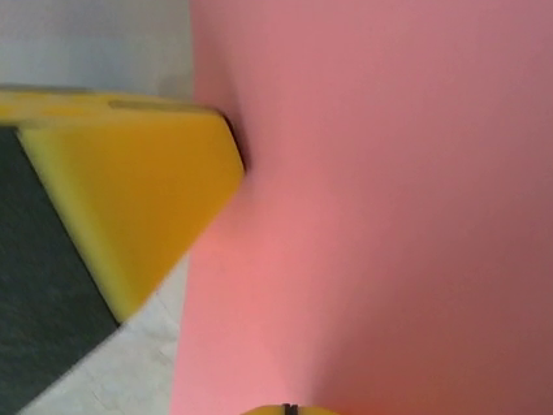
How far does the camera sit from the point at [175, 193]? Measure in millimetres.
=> It's 94 millimetres away.
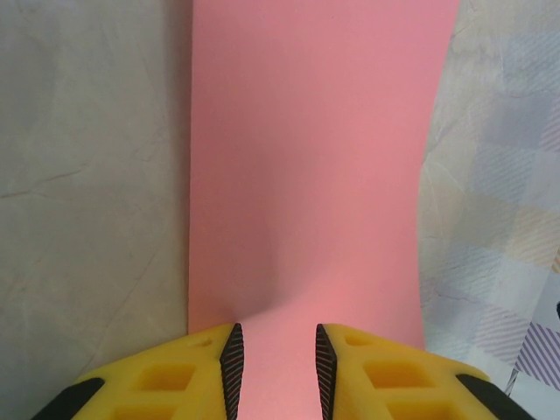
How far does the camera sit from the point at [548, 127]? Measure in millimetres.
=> It's 248 millimetres away.
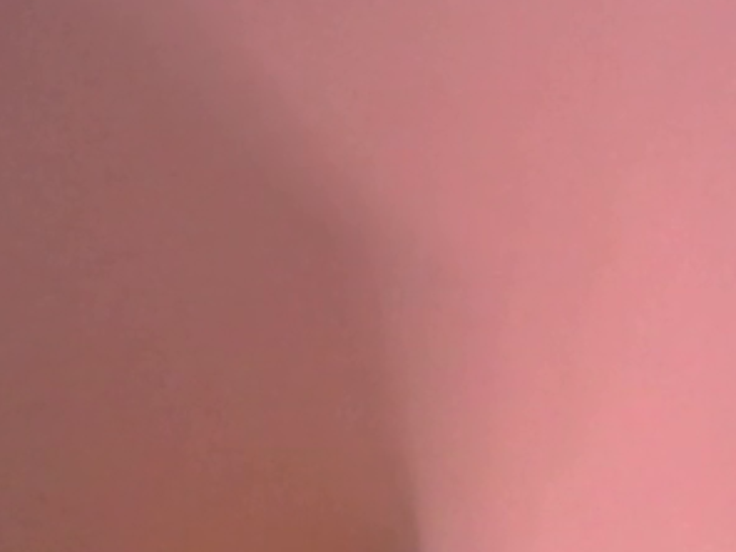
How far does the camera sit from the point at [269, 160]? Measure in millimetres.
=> It's 66 millimetres away.
